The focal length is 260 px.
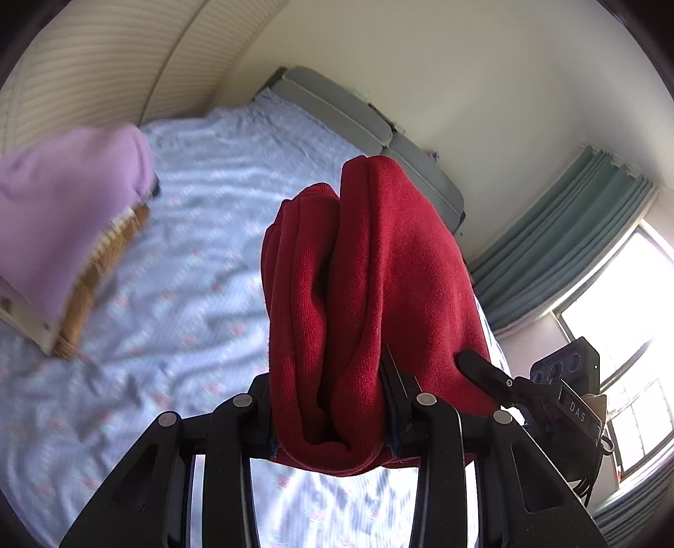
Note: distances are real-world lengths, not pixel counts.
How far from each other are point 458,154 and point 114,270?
241.1cm

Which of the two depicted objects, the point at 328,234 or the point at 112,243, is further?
the point at 112,243

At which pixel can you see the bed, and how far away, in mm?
(202, 304), 300 mm

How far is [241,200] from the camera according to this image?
483 mm

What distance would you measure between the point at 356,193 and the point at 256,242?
0.358m

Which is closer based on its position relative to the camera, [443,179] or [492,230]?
[443,179]

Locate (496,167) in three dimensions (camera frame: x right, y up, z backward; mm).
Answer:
(1532, 1115, -1893)

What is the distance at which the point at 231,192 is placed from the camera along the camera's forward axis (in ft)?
1.572

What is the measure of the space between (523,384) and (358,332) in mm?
118

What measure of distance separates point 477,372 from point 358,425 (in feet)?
0.299

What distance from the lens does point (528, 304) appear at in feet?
5.427

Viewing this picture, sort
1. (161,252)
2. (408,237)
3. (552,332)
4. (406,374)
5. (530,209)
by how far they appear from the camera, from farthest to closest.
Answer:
(530,209), (552,332), (161,252), (408,237), (406,374)

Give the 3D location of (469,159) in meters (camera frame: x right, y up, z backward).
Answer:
(1.218, 1.133, -1.885)

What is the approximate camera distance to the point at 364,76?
1.499m

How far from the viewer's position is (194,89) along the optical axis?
1193mm

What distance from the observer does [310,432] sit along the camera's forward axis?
75 mm

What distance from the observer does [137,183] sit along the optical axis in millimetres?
196

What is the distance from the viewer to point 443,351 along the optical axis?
121 mm
